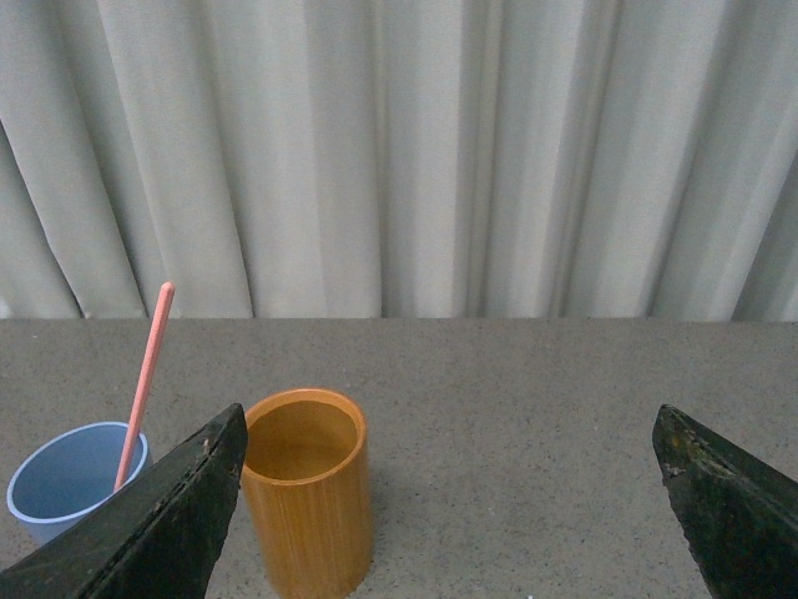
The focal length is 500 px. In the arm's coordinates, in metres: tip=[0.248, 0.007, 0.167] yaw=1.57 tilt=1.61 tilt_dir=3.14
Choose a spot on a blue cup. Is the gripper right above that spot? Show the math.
Blue cup: pixel (69, 474)
Spot straight below the gripper: below the image
Gap right in the image ≈ -0.246 m
Gap up in the image ≈ 0.170 m
Image right, in the arm's axes = (cos(yaw), sin(yaw)) = (cos(1.57), sin(1.57)) = (0.001, 1.000)
Image up, in the arm's axes = (-sin(yaw), cos(yaw)) = (-1.000, 0.001)
Move = gap right * image right + gap up * image up = -0.246 * (0.001, 1.000) + 0.170 * (-1.000, 0.001) = (-0.170, -0.246) m
Target = tip + move = (0.248, 0.007) + (-0.170, -0.246) = (0.078, -0.239) m
Length of the move = sqrt((-0.170)^2 + (-0.246)^2) = 0.299 m
Lined up (within 0.02 m)? 0.299 >= 0.02, so no
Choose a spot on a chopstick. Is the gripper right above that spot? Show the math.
Chopstick: pixel (145, 383)
Spot straight below the gripper: below the image
Gap right in the image ≈ -0.172 m
Gap up in the image ≈ 0.172 m
Image right, in the arm's axes = (cos(yaw), sin(yaw)) = (cos(1.57), sin(1.57)) = (0.001, 1.000)
Image up, in the arm's axes = (-sin(yaw), cos(yaw)) = (-1.000, 0.001)
Move = gap right * image right + gap up * image up = -0.172 * (0.001, 1.000) + 0.172 * (-1.000, 0.001) = (-0.172, -0.172) m
Target = tip + move = (0.248, 0.007) + (-0.172, -0.172) = (0.076, -0.165) m
Length of the move = sqrt((-0.172)^2 + (-0.172)^2) = 0.243 m
Lined up (within 0.02 m)? 0.243 >= 0.02, so no
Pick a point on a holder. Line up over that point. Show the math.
Holder: pixel (306, 491)
Spot straight below the gripper: below the image
Gap right in the image ≈ -0.066 m
Gap up in the image ≈ 0.120 m
Image right, in the arm's axes = (cos(yaw), sin(yaw)) = (cos(1.57), sin(1.57)) = (0.001, 1.000)
Image up, in the arm's axes = (-sin(yaw), cos(yaw)) = (-1.000, 0.001)
Move = gap right * image right + gap up * image up = -0.066 * (0.001, 1.000) + 0.120 * (-1.000, 0.001) = (-0.120, -0.066) m
Target = tip + move = (0.248, 0.007) + (-0.120, -0.066) = (0.128, -0.059) m
Length of the move = sqrt((-0.120)^2 + (-0.066)^2) = 0.137 m
Lined up before the move (within 0.02 m)? 0.137 >= 0.02, so no
